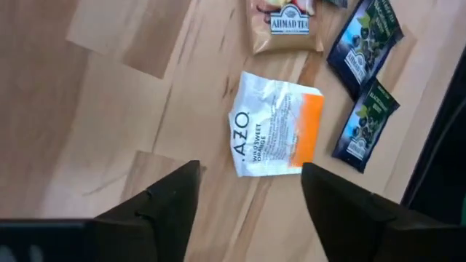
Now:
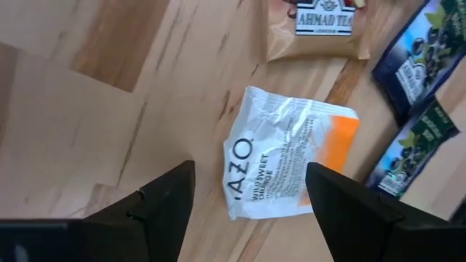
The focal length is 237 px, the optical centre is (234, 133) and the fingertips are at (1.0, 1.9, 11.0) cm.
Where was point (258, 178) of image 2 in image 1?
[255, 143]
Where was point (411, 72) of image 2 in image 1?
[355, 59]
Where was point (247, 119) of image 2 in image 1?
[244, 97]
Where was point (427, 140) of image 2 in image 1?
[377, 112]
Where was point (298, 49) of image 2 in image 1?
[274, 44]
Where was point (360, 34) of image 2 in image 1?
[314, 33]
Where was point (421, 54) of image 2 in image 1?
[359, 46]
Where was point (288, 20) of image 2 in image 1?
[265, 24]
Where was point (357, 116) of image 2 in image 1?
[321, 94]
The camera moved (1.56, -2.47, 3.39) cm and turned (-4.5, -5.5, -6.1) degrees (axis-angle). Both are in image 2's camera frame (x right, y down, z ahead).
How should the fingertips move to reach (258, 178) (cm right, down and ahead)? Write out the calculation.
In image 1: (255, 143)
Lens distortion: small
With the camera's turn undone = (255, 143) rotated by (4.5, 5.5, 6.1) degrees = (278, 128)
Shift in y = 128 - 178 = -50 px
Pixels from centre = 128 - 133 = -5 px
Depth = (focal length · move down - pixels from centre · move ahead) / shift = (237 · (-2.47) - (-5) · 3.39) / (-50) = (-585.39 - (-16.95)) / (-50) = -568.44 / (-50) = 11.4 cm
Right of the camera = (x - centre x) · depth / focal length = (258 - 234) · 11.4 / 237 = 1.2 cm
Down from the camera = (y - centre y) · depth / focal length = (178 - 133) · 11.4 / 237 = 2.2 cm
From the fingertips = (right, down, depth) - fingertips = (1.2, 2.2, 11.4) - (1.0, 1.9, 11.0) = (0.2, 0.3, 0.4) cm
Between the fingers? yes
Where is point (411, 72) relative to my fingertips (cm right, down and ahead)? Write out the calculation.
In image 1: (355, 59)
Lens distortion: small
With the camera's turn undone = (355, 59) rotated by (4.5, 5.5, 6.1) degrees = (398, 49)
Shift in y = 49 - 72 = -23 px
Pixels from centre = 49 - 133 = -84 px
Depth = (focal length · move down - pixels from centre · move ahead) / shift = (237 · (-2.47) - (-84) · 3.39) / (-23) = (-585.39 - (-284.76)) / (-23) = -300.63 / (-23) = 13.1 cm
Right of the camera ≈ 10.0 cm
Down from the camera ≈ -3.4 cm
From the fingertips = (right, down, depth) - fingertips = (10.0, -3.4, 13.1) - (1.0, 1.9, 11.0) = (9.0, -5.3, 2.1) cm
Between the fingers? no
